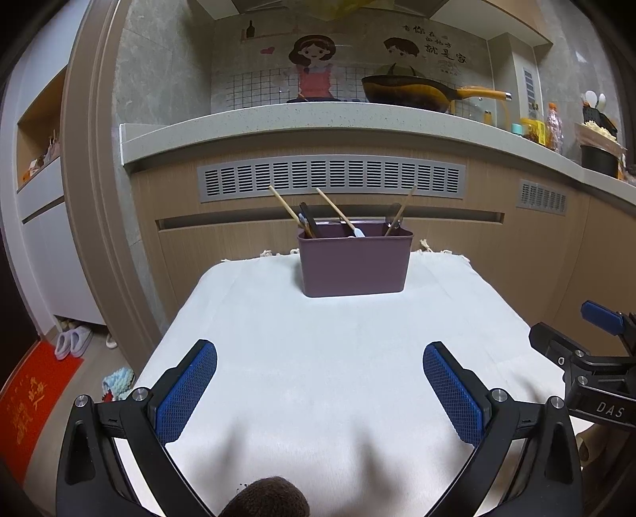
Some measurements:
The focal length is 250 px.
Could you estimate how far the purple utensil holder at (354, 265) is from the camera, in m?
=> Roughly 0.382 m.
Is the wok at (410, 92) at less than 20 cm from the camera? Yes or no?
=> No.
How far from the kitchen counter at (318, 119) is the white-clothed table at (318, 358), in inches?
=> Roughly 15.7 in.
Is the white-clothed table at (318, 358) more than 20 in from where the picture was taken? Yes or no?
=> No.
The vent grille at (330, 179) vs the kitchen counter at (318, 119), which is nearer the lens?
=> The kitchen counter.
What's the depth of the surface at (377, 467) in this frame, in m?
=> Roughly 0.157 m.
